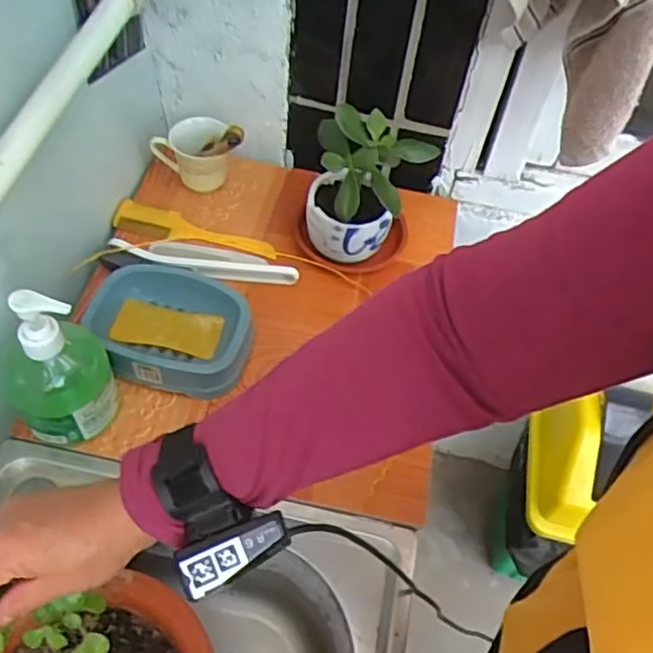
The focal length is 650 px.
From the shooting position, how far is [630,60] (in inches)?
21.76

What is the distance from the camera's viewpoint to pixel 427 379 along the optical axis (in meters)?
0.352

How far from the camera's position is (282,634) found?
66.1 centimetres

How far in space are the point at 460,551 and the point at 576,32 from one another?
0.987 metres

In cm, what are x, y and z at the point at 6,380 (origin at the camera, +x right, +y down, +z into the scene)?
(-26.9, 4.5, 54.8)

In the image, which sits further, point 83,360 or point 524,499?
point 524,499

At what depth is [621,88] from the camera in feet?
1.853

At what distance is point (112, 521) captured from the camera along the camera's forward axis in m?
0.395

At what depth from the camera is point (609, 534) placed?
22.5 centimetres

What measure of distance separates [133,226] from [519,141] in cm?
46.3

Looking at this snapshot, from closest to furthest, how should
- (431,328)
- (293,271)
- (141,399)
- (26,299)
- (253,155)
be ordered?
(431,328) → (26,299) → (141,399) → (293,271) → (253,155)

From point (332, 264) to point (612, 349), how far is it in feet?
1.513

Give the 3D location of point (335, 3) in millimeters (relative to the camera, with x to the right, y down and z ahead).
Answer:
(13, -488, 983)

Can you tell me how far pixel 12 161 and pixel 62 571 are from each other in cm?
29.7

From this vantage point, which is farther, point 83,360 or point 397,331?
point 83,360

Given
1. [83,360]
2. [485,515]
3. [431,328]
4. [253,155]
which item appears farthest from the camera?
[485,515]

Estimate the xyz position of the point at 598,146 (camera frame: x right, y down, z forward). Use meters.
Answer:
(0.256, -0.170, 0.614)

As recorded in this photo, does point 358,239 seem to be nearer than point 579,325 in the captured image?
No

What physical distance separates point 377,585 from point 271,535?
0.192m

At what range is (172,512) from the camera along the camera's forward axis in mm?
395

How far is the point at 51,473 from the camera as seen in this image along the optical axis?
58.9 centimetres

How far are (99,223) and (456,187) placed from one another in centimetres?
44.5

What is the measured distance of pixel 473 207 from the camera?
0.855 metres
